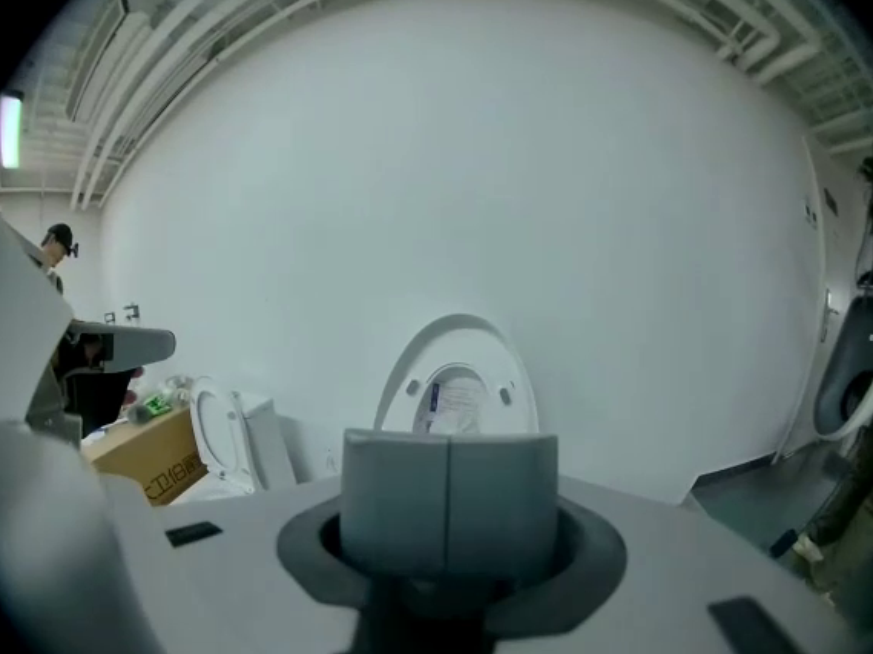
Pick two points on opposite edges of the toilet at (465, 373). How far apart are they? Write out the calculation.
Real span ≈ 33.3 cm
Endpoints: (392, 373), (525, 373)
Span in pixels = 525 - 392 = 133 px
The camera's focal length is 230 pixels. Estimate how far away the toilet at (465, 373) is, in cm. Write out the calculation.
Distance = focal length × real span / span in pixels = 230 × 33.3 / 133 = 57.6 cm
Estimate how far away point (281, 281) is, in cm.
66.7
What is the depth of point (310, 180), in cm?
58.0
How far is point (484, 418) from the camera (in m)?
0.596
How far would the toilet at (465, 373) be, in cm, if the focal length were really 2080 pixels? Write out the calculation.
Distance = focal length × real span / span in pixels = 2080 × 33.3 / 133 = 520.8 cm
